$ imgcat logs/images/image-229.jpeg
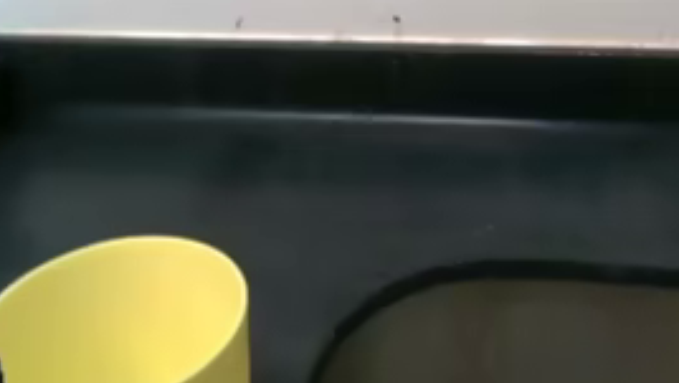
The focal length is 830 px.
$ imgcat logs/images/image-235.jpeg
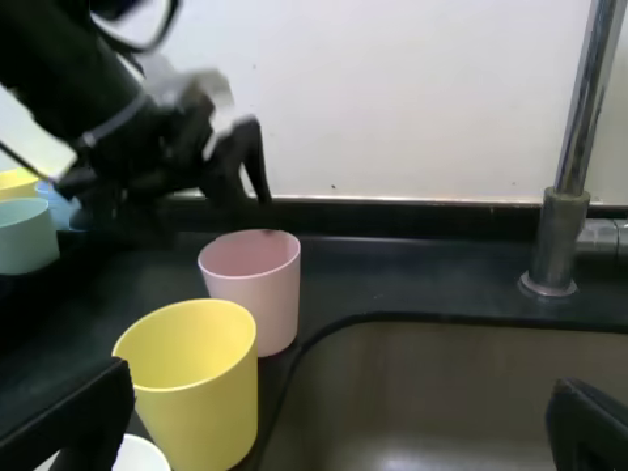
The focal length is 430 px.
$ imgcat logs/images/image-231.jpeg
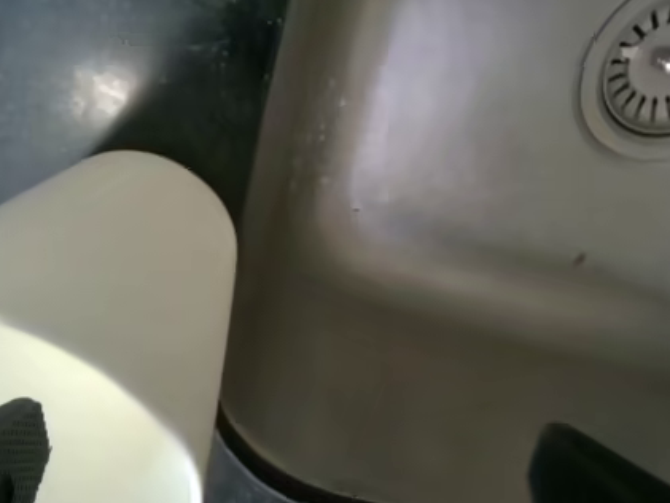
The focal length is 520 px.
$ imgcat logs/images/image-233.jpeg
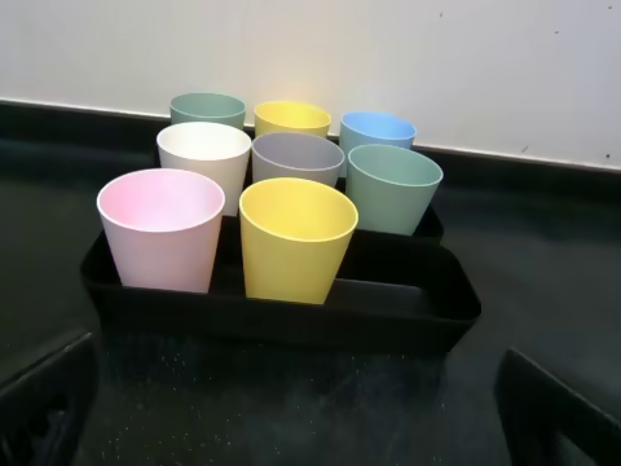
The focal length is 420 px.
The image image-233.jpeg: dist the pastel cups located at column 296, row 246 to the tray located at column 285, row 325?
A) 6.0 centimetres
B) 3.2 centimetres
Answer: A)
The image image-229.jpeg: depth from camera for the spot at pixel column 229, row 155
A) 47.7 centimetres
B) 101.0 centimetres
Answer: A)
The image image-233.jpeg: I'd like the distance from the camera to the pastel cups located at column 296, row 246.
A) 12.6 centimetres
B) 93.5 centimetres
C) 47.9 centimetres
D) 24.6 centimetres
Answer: D)
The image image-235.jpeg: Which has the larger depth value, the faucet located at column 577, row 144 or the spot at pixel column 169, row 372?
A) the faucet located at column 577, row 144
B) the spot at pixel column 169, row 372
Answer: A)
